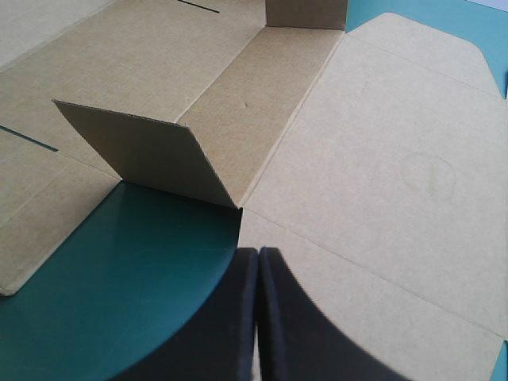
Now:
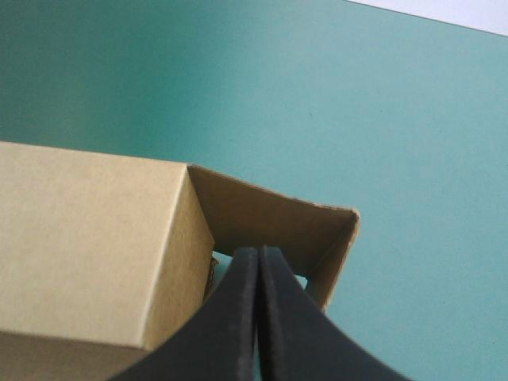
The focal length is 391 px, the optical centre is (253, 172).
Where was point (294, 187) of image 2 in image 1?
[370, 96]
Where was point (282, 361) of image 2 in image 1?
on the gripper
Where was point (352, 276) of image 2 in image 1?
[437, 182]
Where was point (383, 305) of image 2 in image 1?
[480, 218]
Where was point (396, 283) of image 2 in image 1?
[497, 200]
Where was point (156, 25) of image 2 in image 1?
out of view
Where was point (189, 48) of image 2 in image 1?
out of view
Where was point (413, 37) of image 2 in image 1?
[504, 22]
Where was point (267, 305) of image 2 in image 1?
on the gripper
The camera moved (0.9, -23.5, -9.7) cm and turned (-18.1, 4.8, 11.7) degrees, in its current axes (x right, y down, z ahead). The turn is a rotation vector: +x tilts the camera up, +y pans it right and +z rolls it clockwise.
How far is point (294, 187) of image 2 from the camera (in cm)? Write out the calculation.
Match in image 1: (370, 96)
Lens distortion: small
With the camera's turn undone = (370, 96) rotated by (18.1, -4.8, -11.7) degrees = (315, -64)
Disparity in y = -64 − 187 = -251 px
Pixels from centre = -64 − 172 = -236 px
Depth = (focal length × move down − pixels from centre × move ahead) ÷ disparity = (391 × (-23.5) − (-236) × (-9.7)) ÷ (-251) = (-9188.5 − 2289.2) ÷ (-251) = -11477.7 ÷ (-251) = 45.7 cm
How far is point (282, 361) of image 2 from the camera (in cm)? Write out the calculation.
Match in image 1: it moves with the camera, so can't triangulate
Estimated depth ≈ 6.5 cm
